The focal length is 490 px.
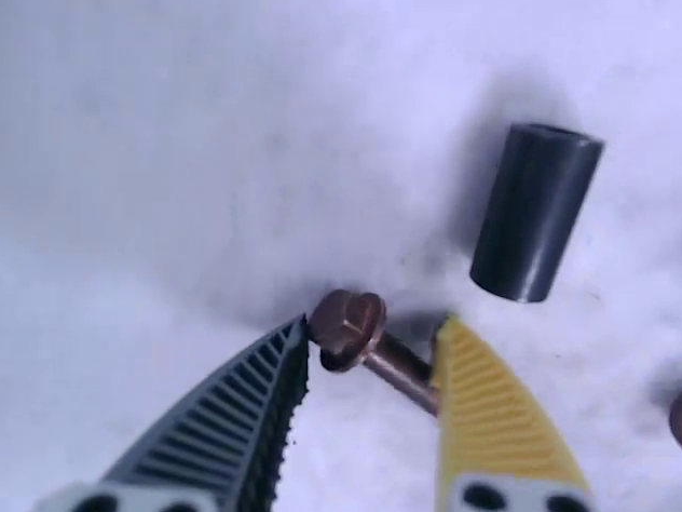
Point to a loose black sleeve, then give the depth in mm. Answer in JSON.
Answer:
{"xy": [535, 212], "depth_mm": 100}

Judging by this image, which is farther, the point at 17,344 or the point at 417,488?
the point at 417,488

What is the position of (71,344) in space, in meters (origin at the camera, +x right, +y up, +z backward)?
(-0.069, -0.023, -0.127)

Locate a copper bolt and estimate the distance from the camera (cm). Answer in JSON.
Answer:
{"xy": [364, 346], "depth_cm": 11.0}

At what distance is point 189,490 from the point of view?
0.08 m

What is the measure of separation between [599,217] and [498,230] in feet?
0.10

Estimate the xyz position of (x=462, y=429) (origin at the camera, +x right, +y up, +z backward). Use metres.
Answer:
(0.023, -0.033, -0.092)

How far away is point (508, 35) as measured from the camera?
0.10 metres

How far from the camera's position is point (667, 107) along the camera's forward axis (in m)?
0.11

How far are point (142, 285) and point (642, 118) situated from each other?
0.12 metres

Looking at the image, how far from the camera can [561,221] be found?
101mm

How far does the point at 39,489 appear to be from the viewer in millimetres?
146

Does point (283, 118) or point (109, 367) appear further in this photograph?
point (109, 367)

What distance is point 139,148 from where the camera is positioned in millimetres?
108

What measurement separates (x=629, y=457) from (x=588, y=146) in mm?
107

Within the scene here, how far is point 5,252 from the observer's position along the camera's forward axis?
116mm

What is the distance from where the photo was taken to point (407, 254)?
120 mm

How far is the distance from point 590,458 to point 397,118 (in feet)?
0.39

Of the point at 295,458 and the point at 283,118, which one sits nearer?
the point at 283,118
